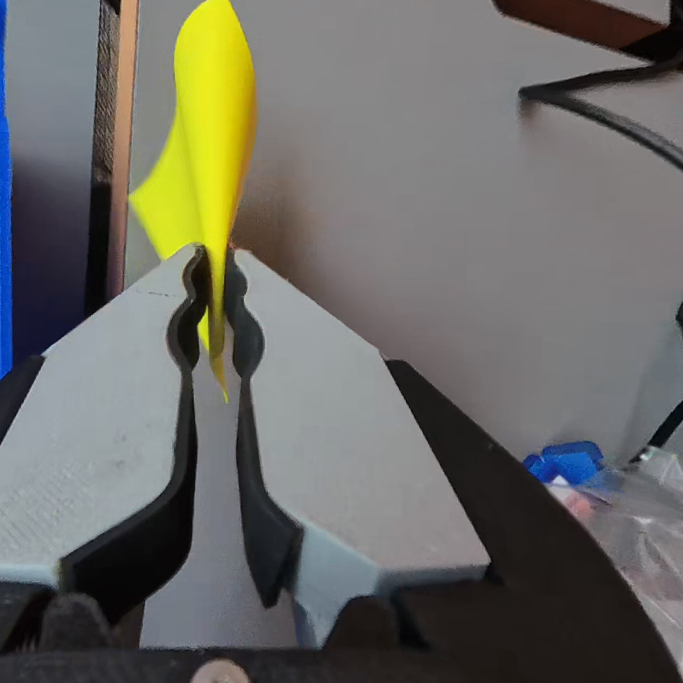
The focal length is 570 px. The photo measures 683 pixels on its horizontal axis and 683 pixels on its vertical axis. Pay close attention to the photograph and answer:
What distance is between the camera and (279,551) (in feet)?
0.239

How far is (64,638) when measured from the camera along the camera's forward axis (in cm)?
5.4

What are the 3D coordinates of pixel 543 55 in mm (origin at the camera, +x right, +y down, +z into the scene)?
(84, -130, 273)

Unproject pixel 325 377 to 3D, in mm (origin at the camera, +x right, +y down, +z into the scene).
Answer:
(-4, 5, 94)

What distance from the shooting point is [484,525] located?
0.076 m

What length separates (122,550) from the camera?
2.53 inches

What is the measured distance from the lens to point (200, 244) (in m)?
0.124

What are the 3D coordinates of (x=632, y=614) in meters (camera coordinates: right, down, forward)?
(0.029, 0.028, 0.070)

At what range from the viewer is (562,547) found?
7.6cm

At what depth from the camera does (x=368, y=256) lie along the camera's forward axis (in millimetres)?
228

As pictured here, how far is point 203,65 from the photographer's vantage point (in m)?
0.129

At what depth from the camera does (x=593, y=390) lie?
0.980ft
